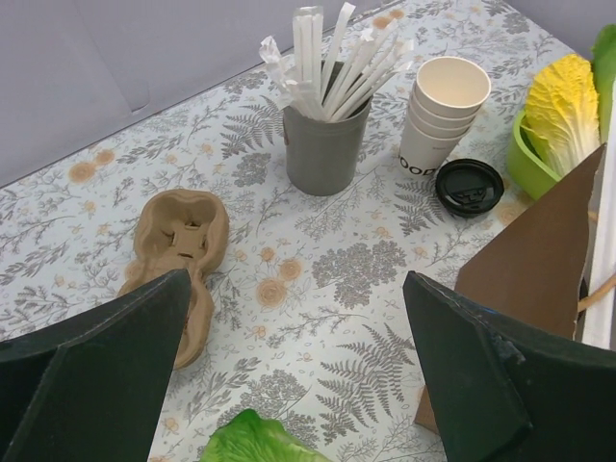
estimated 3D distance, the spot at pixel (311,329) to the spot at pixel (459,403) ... 0.389 m
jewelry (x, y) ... Not in the image
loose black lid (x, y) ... (469,186)
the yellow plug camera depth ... Not in frame
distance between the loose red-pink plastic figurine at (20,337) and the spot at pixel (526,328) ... Not in this picture
